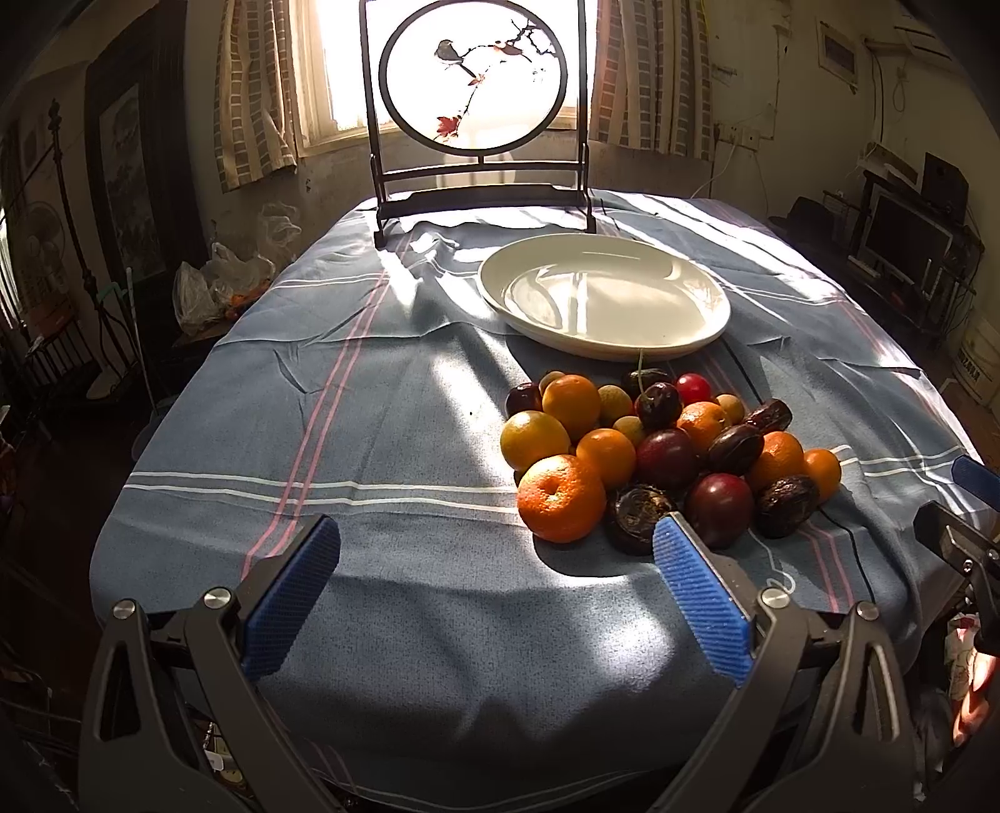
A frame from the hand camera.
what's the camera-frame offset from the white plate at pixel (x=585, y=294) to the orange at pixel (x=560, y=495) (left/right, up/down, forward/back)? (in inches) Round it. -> left by 2in, down by 6in, back by 8in
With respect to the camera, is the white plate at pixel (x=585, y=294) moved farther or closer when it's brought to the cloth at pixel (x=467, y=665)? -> closer
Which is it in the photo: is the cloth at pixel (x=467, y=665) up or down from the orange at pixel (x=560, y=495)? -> down
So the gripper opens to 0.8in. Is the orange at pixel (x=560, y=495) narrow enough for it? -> no
